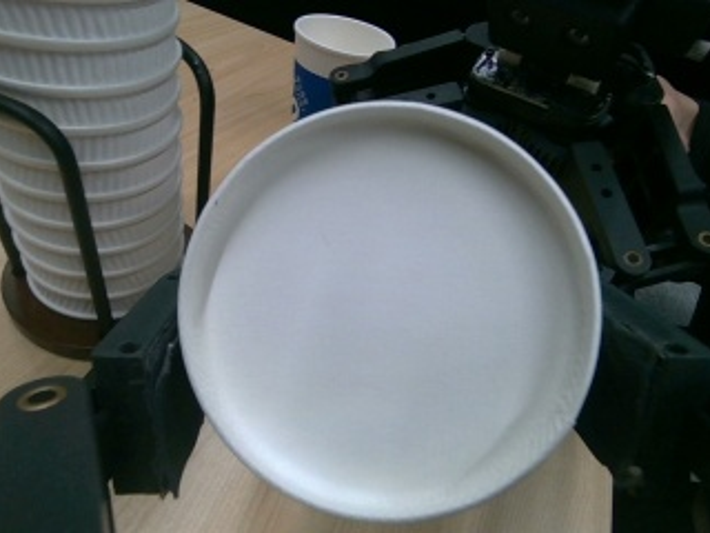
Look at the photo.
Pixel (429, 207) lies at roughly 74 mm from the camera.
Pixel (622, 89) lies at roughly 162 mm from the camera.
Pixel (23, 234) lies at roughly 198 mm from the camera.
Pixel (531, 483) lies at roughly 239 mm from the camera.
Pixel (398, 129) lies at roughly 72 mm from the camera.
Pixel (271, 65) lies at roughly 512 mm from the camera.
